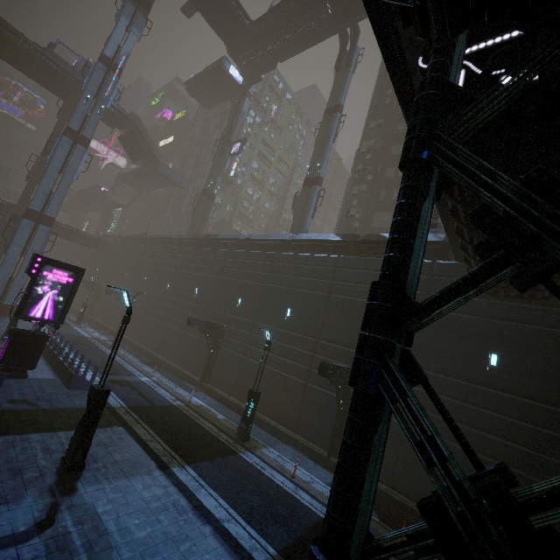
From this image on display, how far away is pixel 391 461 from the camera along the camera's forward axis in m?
14.2

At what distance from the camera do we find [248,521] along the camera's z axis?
8.56 meters

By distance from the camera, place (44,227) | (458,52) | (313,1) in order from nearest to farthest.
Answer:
1. (458,52)
2. (44,227)
3. (313,1)

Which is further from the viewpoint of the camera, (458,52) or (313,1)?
(313,1)

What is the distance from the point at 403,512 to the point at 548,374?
8.40 m

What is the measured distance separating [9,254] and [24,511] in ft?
90.6

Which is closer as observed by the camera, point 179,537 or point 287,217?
point 179,537

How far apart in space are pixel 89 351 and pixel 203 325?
374 inches

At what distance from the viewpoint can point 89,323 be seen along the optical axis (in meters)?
35.8

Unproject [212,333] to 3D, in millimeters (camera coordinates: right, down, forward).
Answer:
(-5570, 4420, 23000)

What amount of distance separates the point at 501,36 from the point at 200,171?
197ft

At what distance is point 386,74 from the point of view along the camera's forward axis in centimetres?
3547

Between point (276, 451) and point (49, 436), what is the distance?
955 centimetres

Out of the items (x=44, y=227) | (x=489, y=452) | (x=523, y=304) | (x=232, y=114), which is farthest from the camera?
(x=232, y=114)

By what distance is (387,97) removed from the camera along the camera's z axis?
34312mm

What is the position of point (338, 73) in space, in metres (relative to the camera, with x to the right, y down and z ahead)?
(6.77, -24.09, 32.59)

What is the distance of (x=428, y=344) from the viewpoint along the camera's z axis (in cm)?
1480

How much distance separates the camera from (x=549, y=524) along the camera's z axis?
2.59 meters

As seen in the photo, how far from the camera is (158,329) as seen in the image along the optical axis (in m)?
30.5

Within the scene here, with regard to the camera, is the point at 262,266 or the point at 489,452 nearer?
the point at 489,452

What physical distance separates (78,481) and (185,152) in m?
69.5

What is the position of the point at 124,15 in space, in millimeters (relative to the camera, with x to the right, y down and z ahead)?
(-16883, -28773, 30438)

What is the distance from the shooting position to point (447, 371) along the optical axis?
45.7ft
